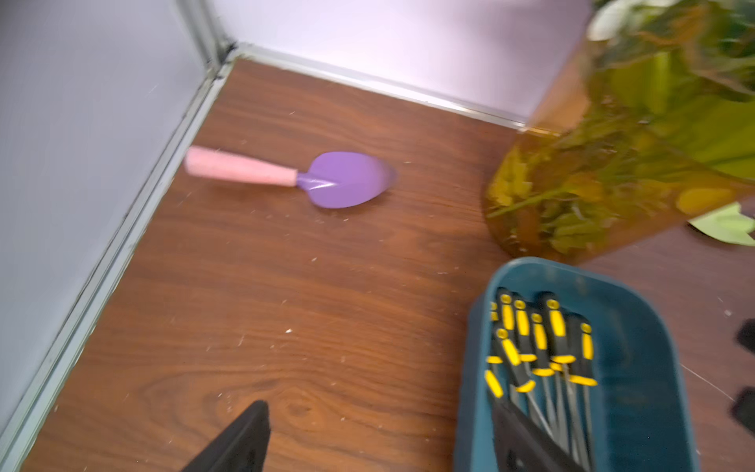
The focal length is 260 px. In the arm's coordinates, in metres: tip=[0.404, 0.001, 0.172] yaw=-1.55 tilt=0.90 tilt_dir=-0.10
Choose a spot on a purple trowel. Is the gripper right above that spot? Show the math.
Purple trowel: at (344, 179)
Spot straight below the gripper: (351, 390)
Gap right in the picture ≈ -0.017 m
Gap up in the picture ≈ 0.208 m
Picture right, in the arm's axes = (cos(yaw), sin(yaw)) = (cos(-1.55), sin(-1.55)) = (0.021, -1.000)
Picture up, in the arm's axes = (-sin(yaw), cos(yaw)) = (1.000, 0.021)
Move = gap right * picture right + gap up * picture up = -0.017 * (0.021, -1.000) + 0.208 * (1.000, 0.021) = (0.208, 0.021) m
New position = tip + move = (0.404, 0.001) + (0.208, 0.021) = (0.612, 0.022) m
Length of the move = sqrt(0.208^2 + 0.021^2) = 0.209 m
Lined up (within 0.02 m)? 0.209 >= 0.02, so no
